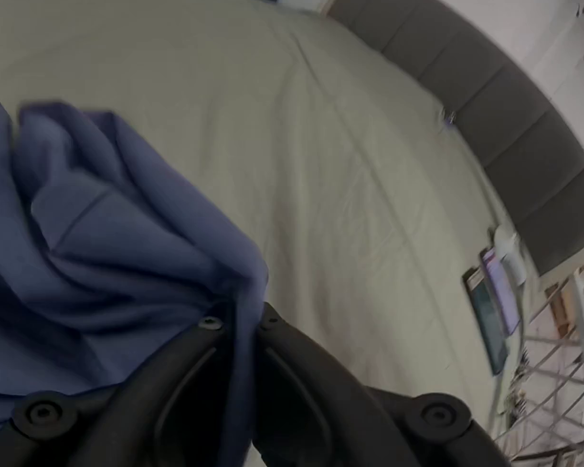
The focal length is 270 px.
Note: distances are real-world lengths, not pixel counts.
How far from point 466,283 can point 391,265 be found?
16.7 cm

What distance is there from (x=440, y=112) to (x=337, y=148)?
511 mm

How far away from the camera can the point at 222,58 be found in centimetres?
28.5

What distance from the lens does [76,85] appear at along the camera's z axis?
0.157m

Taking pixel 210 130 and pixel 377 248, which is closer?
pixel 210 130

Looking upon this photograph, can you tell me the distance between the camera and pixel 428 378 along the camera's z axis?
0.216 metres

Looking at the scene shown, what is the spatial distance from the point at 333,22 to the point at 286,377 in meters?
1.017

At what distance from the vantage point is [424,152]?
450 millimetres

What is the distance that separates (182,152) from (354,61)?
54.6cm

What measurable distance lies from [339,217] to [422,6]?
2.588 ft

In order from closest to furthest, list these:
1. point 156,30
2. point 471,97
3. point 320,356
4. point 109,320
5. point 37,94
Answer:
point 320,356
point 109,320
point 37,94
point 156,30
point 471,97

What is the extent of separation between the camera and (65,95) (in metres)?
0.148

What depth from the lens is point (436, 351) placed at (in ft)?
0.781

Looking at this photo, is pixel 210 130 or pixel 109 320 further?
pixel 210 130

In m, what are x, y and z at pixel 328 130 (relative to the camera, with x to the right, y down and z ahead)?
(0.047, -0.123, 0.312)

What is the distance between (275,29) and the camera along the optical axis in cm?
44.5

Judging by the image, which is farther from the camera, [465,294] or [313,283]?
[465,294]

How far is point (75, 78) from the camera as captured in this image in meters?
0.159

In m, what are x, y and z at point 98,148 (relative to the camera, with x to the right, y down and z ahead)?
(-0.103, -0.043, 0.115)

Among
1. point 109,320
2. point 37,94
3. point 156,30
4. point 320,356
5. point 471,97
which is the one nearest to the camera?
point 320,356

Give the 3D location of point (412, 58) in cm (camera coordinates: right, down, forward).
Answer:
(38.0, -48.5, 63.9)

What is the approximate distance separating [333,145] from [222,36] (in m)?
0.245

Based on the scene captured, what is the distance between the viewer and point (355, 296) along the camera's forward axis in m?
0.211
